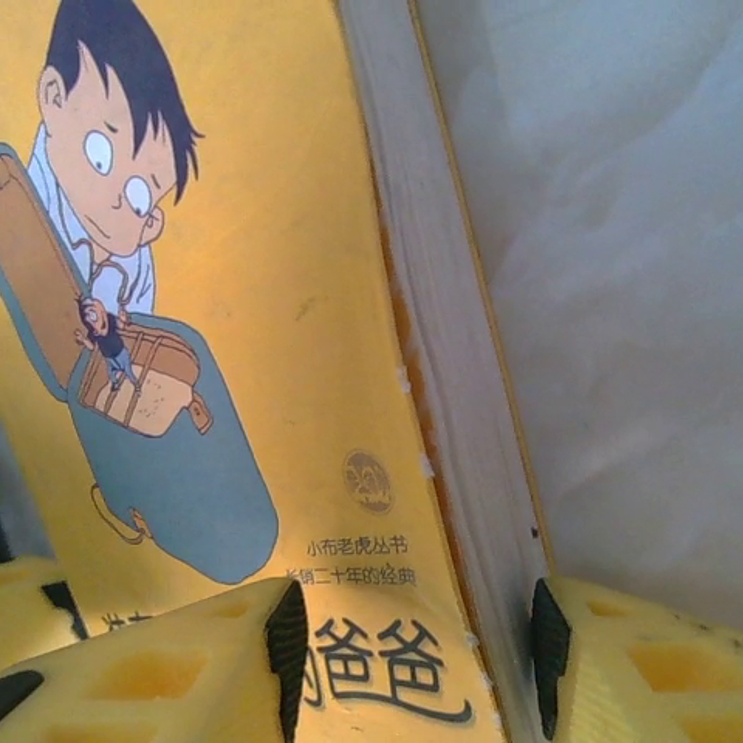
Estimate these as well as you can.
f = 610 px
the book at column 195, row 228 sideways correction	left by 1.3 inches
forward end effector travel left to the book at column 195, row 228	0.9 inches
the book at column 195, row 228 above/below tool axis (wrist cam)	up by 2.1 inches
